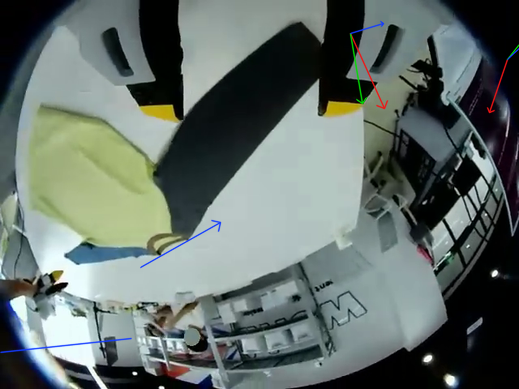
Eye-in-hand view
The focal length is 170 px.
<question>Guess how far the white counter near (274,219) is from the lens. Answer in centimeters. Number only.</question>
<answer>45.1</answer>
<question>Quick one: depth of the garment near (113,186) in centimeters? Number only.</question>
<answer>21.9</answer>
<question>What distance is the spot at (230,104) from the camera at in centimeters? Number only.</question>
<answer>19.7</answer>
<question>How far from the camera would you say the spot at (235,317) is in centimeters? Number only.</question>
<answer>197.8</answer>
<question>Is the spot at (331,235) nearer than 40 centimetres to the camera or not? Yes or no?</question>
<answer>No.</answer>
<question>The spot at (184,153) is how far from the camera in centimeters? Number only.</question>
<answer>22.5</answer>
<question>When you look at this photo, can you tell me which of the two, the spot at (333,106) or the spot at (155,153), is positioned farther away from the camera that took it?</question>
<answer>spot at (155,153)</answer>
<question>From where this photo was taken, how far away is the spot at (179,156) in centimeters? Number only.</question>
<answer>22.6</answer>
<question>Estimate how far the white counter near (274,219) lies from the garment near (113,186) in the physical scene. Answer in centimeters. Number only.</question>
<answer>38.2</answer>
